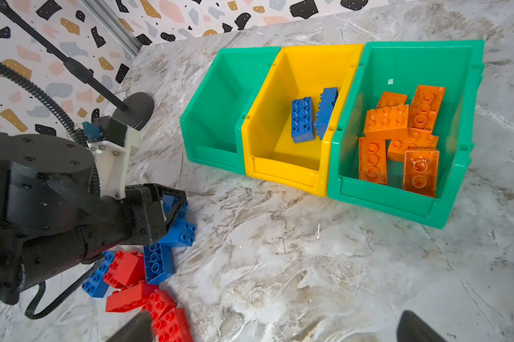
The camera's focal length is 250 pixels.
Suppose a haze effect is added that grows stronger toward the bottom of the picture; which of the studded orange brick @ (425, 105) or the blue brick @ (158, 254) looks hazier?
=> The blue brick.
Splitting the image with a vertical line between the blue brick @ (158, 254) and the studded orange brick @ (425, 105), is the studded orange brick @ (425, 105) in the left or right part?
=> Right.
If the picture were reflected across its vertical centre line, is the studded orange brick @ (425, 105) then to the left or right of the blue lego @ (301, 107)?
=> Left.
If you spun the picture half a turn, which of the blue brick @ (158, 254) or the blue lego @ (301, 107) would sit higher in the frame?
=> The blue brick.
